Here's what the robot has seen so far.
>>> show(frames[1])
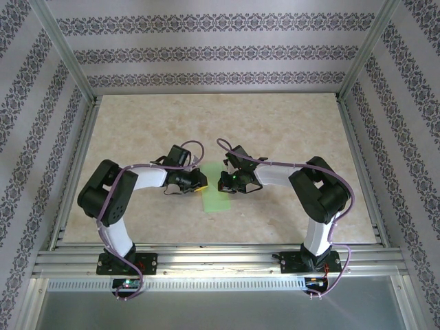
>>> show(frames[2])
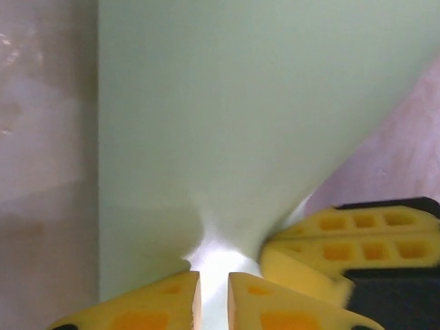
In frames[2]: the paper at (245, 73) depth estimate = 10.3cm
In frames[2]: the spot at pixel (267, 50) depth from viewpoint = 10.7cm
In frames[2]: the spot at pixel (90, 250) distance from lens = 8.9cm
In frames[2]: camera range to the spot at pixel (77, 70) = 7.4cm
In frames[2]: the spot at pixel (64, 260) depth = 8.4cm
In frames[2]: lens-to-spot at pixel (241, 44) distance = 9.8cm
